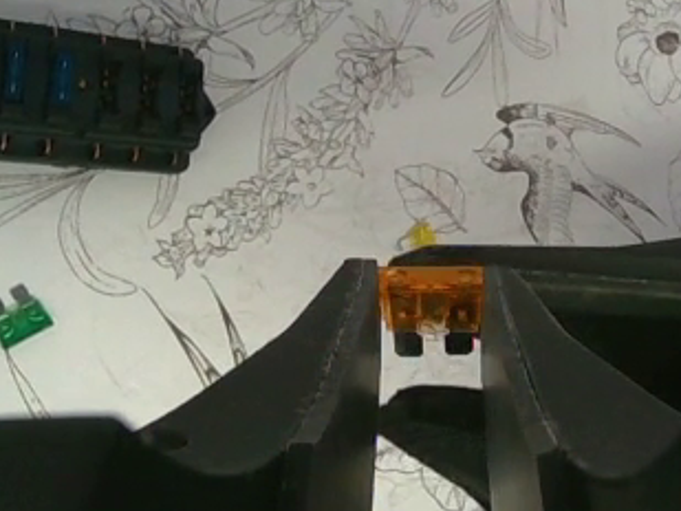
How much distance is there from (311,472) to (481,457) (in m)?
0.088

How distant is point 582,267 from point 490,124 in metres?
0.296

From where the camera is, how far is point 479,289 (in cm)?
14.8

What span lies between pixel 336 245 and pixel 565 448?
33.3 cm

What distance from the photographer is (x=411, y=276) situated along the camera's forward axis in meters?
0.150

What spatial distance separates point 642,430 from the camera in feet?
0.249

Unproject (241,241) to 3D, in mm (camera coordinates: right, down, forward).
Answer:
(-42, -7, 381)

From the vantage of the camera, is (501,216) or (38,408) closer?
(38,408)

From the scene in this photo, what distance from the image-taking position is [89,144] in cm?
33.2

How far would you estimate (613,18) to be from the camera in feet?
1.612

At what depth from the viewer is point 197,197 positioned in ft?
1.218

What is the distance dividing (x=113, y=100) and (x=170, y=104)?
2.1cm

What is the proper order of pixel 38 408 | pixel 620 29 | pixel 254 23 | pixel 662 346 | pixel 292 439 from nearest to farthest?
pixel 292 439
pixel 662 346
pixel 38 408
pixel 254 23
pixel 620 29

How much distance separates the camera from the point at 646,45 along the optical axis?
50.4cm

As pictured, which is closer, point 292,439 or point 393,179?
point 292,439

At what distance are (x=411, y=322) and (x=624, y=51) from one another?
0.401 m

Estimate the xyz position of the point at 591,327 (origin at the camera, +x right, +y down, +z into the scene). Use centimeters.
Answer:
(5.0, 1.4, 16.9)

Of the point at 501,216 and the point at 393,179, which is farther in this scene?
the point at 501,216

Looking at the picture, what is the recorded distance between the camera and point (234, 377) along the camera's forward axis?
0.097 m

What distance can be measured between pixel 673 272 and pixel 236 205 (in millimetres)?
246

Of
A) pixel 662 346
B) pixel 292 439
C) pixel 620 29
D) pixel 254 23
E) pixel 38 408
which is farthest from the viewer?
pixel 620 29

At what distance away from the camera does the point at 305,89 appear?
39.6 cm

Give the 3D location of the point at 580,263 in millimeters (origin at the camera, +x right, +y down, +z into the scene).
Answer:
(45, 1, 160)
